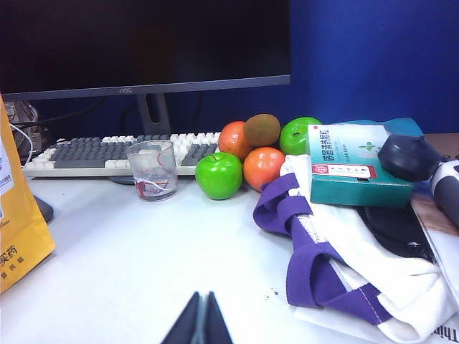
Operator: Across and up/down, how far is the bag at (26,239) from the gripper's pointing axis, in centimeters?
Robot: 25.9 to the left, then 21.0 down
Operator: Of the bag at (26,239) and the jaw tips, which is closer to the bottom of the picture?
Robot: the jaw tips
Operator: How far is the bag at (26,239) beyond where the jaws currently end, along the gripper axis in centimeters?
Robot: 24.1
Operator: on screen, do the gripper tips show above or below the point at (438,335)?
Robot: above
